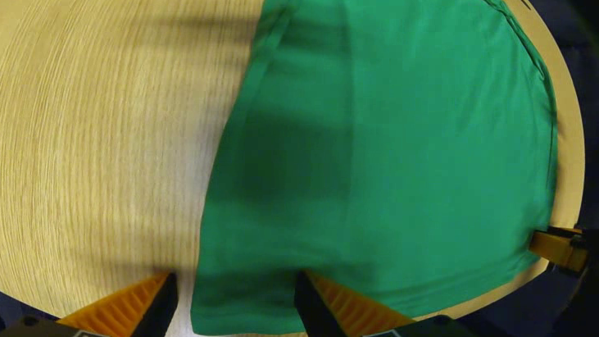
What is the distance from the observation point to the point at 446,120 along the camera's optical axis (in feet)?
0.532

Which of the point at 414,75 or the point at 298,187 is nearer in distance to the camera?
the point at 298,187

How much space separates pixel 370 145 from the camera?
146 millimetres

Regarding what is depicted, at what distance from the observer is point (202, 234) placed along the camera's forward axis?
0.125 meters

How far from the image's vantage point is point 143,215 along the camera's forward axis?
0.386 feet

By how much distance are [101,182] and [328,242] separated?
13.2 cm

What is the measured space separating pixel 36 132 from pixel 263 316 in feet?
0.635

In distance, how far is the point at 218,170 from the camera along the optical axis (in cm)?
12.7

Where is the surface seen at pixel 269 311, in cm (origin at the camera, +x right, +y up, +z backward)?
(-1.3, -9.4, -13.0)

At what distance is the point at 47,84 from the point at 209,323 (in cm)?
20.2

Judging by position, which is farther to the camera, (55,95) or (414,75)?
(414,75)

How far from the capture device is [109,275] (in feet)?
0.362

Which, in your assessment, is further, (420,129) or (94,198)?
(420,129)

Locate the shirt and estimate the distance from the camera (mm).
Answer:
[384,145], 148 mm

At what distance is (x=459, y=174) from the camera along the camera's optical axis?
6.46 inches

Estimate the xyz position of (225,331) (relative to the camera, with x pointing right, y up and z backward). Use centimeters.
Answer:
(-3.8, -11.1, -12.4)

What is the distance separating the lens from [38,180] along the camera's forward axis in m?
0.099

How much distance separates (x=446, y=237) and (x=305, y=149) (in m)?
0.124
